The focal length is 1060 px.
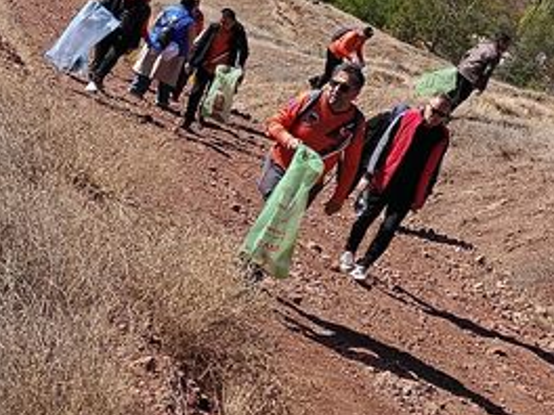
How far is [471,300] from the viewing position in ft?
33.1

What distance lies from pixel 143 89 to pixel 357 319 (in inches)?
285

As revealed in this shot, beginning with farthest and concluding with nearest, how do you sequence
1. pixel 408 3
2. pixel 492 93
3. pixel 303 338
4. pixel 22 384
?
pixel 408 3
pixel 492 93
pixel 303 338
pixel 22 384

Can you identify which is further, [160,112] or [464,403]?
[160,112]

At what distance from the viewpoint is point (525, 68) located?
248 ft

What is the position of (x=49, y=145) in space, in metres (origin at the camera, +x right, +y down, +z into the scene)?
(-1.56, -0.44, 7.66)

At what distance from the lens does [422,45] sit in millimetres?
70849

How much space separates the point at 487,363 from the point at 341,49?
4.88 meters

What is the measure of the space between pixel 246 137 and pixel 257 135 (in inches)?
17.8

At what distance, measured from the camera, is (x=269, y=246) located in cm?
676

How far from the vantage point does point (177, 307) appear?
17.3ft

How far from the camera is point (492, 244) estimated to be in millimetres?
12761

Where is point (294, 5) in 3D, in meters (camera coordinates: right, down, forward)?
(0.66, -7.58, 39.74)

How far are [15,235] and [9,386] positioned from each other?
58.7 inches

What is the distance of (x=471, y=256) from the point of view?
39.3ft

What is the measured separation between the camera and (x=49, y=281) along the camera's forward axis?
472 cm

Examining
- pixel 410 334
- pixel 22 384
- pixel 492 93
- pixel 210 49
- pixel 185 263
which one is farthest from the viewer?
pixel 492 93

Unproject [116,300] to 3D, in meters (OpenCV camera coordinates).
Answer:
(-0.71, 0.41, 4.96)

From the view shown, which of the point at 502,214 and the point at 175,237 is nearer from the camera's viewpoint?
the point at 175,237

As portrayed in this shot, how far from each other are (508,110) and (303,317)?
2189 centimetres

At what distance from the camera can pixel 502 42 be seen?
12.1 meters

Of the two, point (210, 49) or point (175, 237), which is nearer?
point (175, 237)

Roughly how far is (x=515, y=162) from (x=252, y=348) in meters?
10.3
